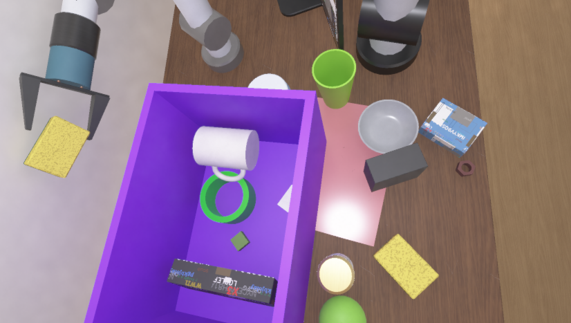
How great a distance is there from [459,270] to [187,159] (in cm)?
51.8

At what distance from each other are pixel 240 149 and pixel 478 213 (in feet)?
1.397

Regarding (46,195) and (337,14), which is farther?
(46,195)

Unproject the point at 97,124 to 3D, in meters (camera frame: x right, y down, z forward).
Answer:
(-0.347, -0.068, 0.579)

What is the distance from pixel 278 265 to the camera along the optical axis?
1.946 feet

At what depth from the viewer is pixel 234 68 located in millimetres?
719

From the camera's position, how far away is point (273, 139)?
637 millimetres

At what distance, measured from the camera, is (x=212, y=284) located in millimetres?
514

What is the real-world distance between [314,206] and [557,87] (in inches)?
60.88

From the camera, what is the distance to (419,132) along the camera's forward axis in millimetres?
604

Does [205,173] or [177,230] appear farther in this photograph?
[205,173]

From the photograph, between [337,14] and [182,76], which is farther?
[182,76]

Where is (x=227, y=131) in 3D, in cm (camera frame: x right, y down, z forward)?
(-10.0, -5.2, 54.3)

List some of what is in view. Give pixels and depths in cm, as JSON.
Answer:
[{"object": "cup", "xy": [334, 75], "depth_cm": 62.6}, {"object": "mug", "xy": [226, 150], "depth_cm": 52.7}, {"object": "sponge", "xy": [405, 265], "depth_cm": 52.4}, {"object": "box", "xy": [452, 127], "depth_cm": 57.0}]

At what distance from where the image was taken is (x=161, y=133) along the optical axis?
0.510 metres

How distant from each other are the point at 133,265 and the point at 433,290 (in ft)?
1.598

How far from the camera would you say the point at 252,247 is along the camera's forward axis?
2.003ft

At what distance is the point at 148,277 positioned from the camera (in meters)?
0.514
